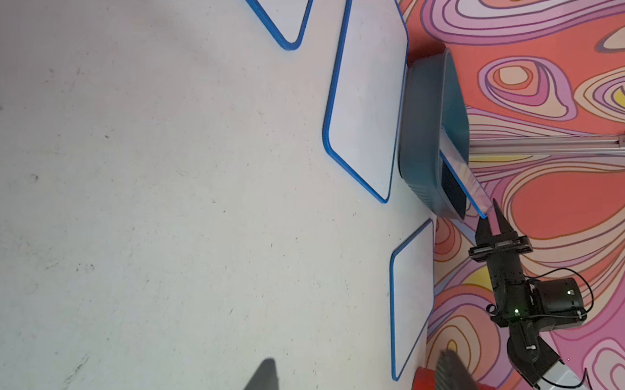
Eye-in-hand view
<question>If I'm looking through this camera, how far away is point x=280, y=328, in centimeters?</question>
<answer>about 30.2cm</answer>
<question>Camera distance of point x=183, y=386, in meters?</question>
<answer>about 0.222m</answer>
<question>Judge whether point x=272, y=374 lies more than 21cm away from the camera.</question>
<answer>no</answer>
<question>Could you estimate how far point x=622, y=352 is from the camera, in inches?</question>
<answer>about 24.5in</answer>
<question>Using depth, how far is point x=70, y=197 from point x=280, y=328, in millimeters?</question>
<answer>about 192mm</answer>
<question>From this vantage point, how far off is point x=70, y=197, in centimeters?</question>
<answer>about 16.7cm</answer>
